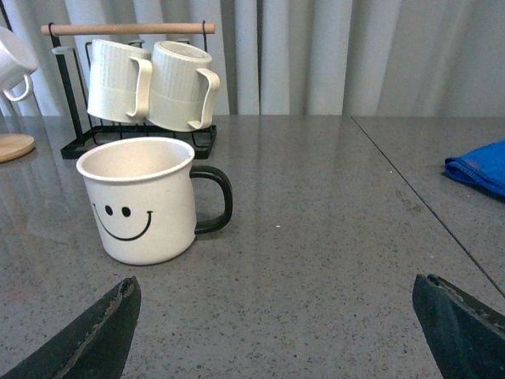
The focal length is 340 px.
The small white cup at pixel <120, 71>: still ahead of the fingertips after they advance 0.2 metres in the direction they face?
yep

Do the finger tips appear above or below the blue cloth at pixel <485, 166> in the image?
below

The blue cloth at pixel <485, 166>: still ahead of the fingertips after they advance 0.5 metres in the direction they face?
nope

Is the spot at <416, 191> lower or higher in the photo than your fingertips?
higher

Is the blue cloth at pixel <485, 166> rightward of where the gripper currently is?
yep

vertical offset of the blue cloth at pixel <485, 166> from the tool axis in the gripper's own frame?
8.8 centimetres down

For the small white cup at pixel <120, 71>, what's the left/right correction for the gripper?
16.2 centimetres to the left

